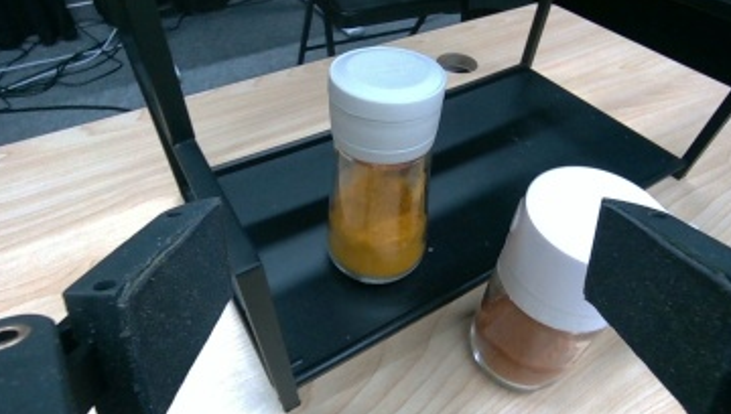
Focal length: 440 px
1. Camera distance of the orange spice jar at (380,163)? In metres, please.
Roughly 0.22 metres from the viewpoint.
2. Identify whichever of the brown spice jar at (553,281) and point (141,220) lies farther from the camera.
Point (141,220) is further away.
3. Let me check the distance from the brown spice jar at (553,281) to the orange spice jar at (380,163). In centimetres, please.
Somewhere around 10 centimetres.
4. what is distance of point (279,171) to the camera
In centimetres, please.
Approximately 37 centimetres.
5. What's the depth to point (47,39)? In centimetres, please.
That's 181 centimetres.
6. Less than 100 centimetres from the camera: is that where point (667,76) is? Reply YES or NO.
YES
